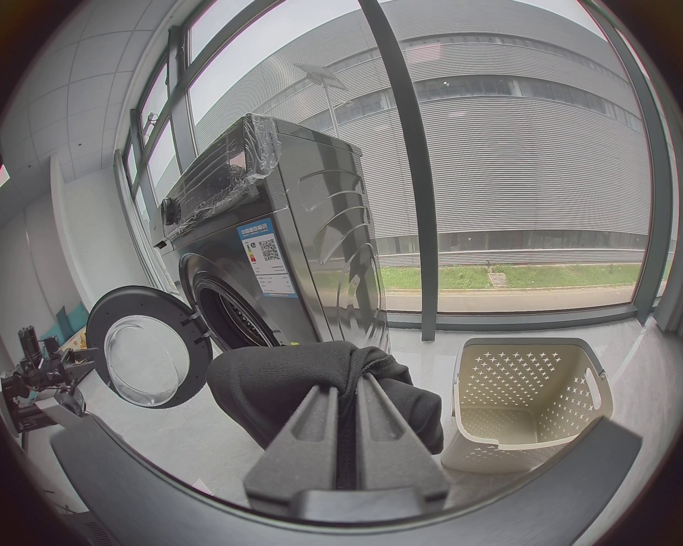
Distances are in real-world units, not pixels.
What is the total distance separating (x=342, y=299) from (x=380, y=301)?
270 mm

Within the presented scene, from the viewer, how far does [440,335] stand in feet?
2.688

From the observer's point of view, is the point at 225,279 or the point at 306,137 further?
the point at 225,279

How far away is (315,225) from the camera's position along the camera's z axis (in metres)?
0.266

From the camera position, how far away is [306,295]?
244 mm

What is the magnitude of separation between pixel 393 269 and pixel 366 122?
2.098 ft

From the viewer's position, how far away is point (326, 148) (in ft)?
0.984

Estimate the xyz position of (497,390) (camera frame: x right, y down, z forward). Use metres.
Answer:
(0.470, 0.359, 0.396)

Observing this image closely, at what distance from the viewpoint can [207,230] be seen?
25.5cm

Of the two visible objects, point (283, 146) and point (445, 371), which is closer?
point (283, 146)

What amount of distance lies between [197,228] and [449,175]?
0.769 metres

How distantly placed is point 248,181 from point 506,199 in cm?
81.8

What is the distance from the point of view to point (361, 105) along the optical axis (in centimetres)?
57.7

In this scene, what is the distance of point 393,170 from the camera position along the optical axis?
0.651m

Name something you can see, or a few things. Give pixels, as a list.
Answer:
- basket (527, 404)
- garment (285, 385)

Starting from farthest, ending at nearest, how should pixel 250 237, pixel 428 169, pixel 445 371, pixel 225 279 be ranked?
pixel 445 371 → pixel 428 169 → pixel 225 279 → pixel 250 237

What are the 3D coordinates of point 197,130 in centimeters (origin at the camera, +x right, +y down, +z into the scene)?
(-114.6, -112.5, 98.6)

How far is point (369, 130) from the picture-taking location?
0.614m
